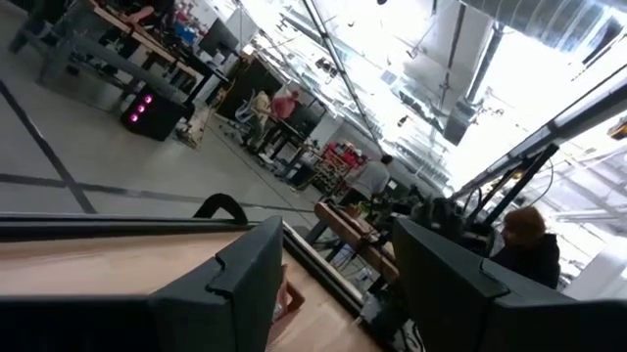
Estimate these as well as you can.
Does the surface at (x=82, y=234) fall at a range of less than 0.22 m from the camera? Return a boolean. False
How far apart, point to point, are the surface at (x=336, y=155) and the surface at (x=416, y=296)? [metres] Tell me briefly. Somewhere around 5.164 m.
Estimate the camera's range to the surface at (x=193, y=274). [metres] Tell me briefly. Roughly 0.065 m.
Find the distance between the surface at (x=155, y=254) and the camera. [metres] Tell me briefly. I'd say 0.426 m.
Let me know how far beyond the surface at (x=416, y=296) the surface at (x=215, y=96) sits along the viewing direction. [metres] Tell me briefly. 4.475 m.
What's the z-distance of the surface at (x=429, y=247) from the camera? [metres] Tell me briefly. It's about 0.082 m away.
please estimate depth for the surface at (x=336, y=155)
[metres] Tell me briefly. About 5.226 m.
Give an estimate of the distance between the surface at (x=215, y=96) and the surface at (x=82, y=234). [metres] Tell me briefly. They're about 4.543 m apart.
